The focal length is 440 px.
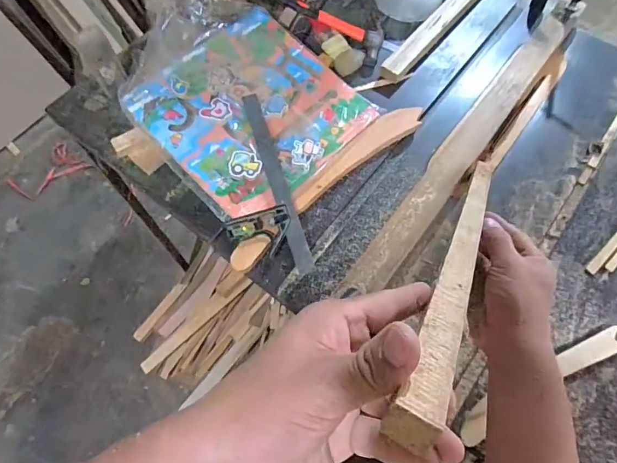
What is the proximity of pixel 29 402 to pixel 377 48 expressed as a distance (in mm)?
1488

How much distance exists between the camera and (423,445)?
0.621 ft

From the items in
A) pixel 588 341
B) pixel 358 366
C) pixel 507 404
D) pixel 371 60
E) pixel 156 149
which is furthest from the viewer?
pixel 371 60

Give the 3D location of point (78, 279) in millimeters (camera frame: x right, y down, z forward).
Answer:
(-787, 165, 1528)

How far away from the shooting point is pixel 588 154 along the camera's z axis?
70.7cm

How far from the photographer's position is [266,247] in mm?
629

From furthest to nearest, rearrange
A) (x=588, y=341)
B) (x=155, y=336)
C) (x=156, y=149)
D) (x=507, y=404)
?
1. (x=155, y=336)
2. (x=156, y=149)
3. (x=588, y=341)
4. (x=507, y=404)

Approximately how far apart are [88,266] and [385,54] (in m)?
1.275

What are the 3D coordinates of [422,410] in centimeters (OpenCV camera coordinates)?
(4.9, 7.6, 18.8)

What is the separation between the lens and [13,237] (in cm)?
160.2

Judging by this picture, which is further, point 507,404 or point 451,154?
point 451,154

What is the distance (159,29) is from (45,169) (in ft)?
3.941

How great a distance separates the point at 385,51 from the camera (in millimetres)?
782

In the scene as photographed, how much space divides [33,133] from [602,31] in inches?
101.39

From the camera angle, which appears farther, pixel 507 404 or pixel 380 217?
pixel 380 217

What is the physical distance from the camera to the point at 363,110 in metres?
0.718

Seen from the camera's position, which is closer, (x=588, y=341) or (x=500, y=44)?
(x=588, y=341)

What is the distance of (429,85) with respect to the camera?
764 mm

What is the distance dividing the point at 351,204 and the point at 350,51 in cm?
29.6

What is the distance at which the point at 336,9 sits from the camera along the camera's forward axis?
2.814 ft

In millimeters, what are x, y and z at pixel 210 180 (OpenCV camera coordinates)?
(-146, -76, 658)

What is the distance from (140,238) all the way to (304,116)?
106.4cm

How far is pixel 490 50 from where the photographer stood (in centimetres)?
81.8
